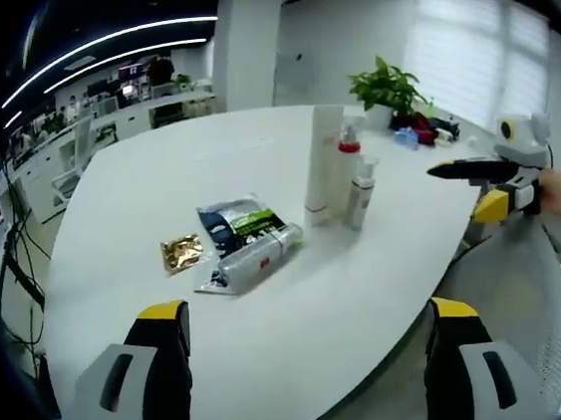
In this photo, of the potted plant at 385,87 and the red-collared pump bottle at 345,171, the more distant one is the potted plant.
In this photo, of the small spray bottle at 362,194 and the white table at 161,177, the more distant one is the white table.
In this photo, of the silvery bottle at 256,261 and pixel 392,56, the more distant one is pixel 392,56.
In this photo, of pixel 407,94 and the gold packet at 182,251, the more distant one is pixel 407,94.
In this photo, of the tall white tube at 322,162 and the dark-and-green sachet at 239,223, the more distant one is the dark-and-green sachet.
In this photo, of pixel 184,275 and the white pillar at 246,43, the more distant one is the white pillar at 246,43.
